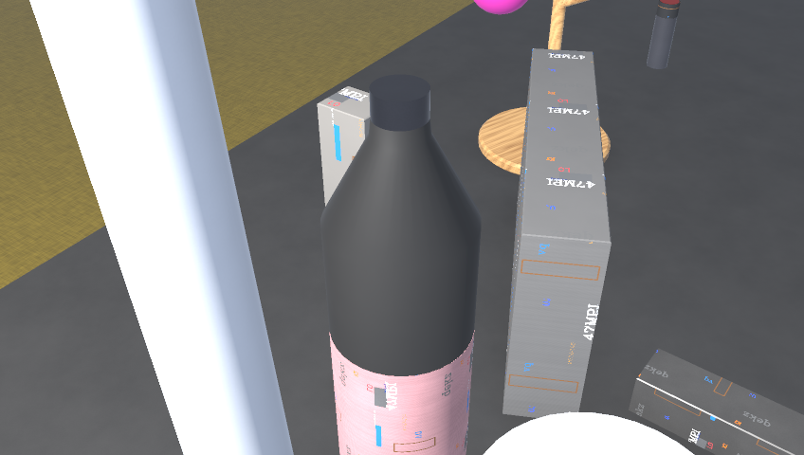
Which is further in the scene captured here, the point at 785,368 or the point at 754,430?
the point at 785,368

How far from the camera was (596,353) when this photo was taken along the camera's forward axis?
661 mm

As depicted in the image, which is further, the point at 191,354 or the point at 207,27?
the point at 207,27

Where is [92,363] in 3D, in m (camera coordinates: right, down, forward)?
(-0.262, 0.115, 0.655)

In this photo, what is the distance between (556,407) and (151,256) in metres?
0.411

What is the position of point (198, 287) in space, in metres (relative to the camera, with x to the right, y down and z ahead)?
(-0.071, 0.021, 0.270)

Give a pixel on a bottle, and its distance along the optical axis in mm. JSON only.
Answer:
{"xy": [401, 284], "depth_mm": 394}

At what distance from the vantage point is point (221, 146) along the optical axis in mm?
259

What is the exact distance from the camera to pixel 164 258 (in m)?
0.260

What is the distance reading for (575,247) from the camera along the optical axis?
0.503m

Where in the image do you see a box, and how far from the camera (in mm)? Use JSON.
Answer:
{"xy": [557, 238], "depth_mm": 501}

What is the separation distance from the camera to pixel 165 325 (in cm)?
27.8

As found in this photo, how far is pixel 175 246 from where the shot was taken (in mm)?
258

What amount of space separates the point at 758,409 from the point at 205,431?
1.396 ft

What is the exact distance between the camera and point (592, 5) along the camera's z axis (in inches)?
52.12

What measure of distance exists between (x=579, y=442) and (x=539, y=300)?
121 millimetres

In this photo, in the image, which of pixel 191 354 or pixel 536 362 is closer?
pixel 191 354

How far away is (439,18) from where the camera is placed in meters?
2.924

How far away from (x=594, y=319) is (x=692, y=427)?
0.125 m
